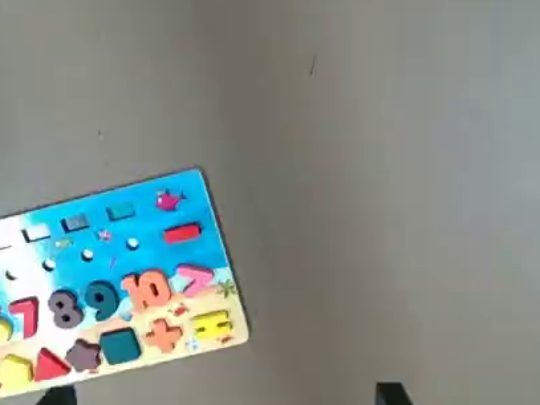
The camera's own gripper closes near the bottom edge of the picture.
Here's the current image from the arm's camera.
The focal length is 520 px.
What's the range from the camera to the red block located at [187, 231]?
About 47.2 cm.
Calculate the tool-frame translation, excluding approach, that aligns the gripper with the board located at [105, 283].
To center the board located at [105, 283] on the tool axis, the gripper moves 13.8 cm left and 5.6 cm down.
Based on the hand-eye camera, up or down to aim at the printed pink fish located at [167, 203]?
Up, toward the printed pink fish located at [167, 203].
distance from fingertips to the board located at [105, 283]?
35.7 cm.
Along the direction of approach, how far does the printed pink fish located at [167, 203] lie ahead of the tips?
Still 31.4 cm.
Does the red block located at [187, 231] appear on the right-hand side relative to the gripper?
no
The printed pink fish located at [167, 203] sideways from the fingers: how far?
7.5 cm left to line up with the printed pink fish located at [167, 203].
